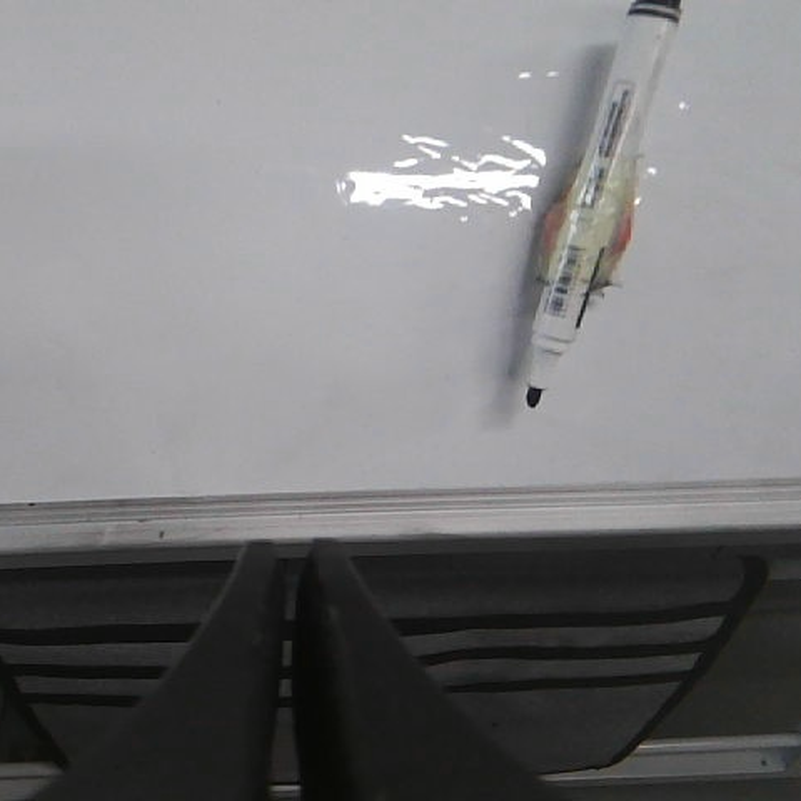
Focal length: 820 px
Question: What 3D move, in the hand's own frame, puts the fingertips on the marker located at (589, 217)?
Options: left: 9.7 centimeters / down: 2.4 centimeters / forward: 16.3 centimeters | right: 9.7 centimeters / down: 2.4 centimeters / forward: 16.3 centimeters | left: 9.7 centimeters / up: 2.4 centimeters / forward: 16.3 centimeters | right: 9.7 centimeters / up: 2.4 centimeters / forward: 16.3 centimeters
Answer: right: 9.7 centimeters / up: 2.4 centimeters / forward: 16.3 centimeters

